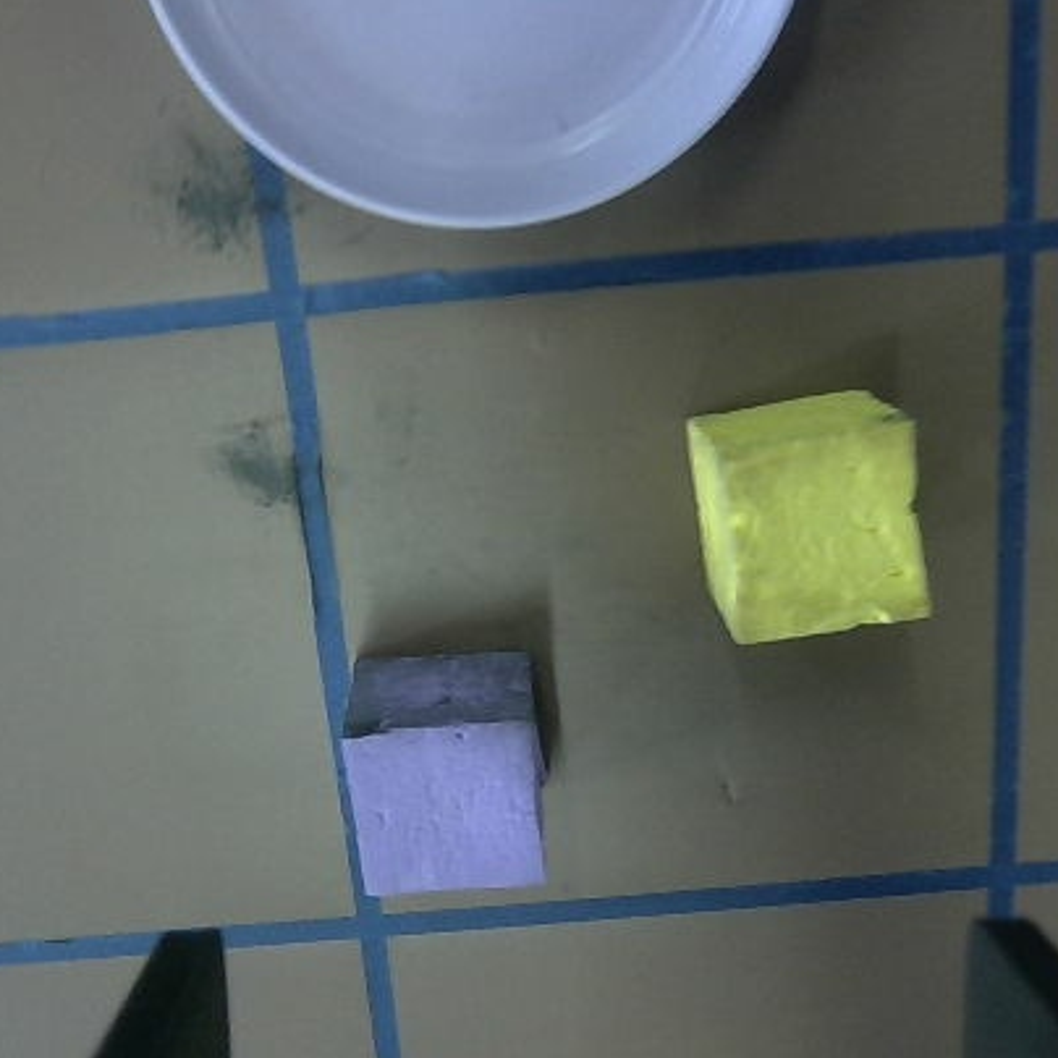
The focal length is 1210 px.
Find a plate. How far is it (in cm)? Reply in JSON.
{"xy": [451, 56], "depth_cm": 37.6}
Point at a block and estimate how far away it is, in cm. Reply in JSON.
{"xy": [807, 477], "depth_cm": 35.6}
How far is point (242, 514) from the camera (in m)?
0.418
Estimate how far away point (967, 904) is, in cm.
46.3
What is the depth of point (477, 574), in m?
0.425
